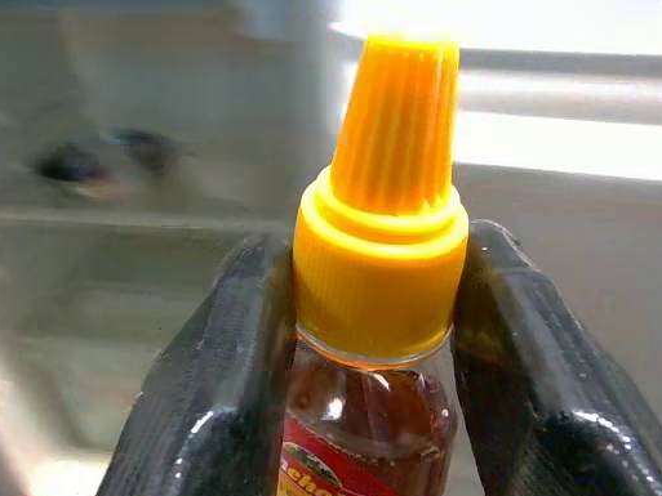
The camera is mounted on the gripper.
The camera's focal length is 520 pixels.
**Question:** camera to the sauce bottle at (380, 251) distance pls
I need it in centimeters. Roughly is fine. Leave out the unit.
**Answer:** 7

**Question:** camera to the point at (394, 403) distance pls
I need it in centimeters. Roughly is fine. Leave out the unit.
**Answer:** 9

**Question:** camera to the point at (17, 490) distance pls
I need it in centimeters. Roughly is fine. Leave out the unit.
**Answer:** 71

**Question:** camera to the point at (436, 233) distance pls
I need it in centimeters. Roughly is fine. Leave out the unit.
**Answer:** 7

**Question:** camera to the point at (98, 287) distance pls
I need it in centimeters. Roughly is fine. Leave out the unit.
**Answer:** 79

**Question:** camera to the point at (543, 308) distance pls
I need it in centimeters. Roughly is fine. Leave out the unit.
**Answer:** 7

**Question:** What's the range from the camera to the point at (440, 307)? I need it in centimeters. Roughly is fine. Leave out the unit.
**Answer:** 8

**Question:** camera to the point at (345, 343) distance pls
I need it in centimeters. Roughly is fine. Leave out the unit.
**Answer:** 8

